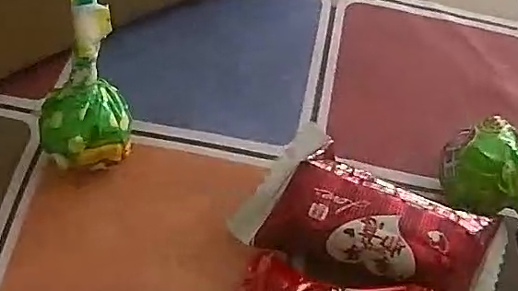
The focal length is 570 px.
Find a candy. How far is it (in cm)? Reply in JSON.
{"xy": [320, 208], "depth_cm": 13.0}
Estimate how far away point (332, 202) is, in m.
0.130
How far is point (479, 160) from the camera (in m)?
0.136
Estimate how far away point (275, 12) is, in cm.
18.7
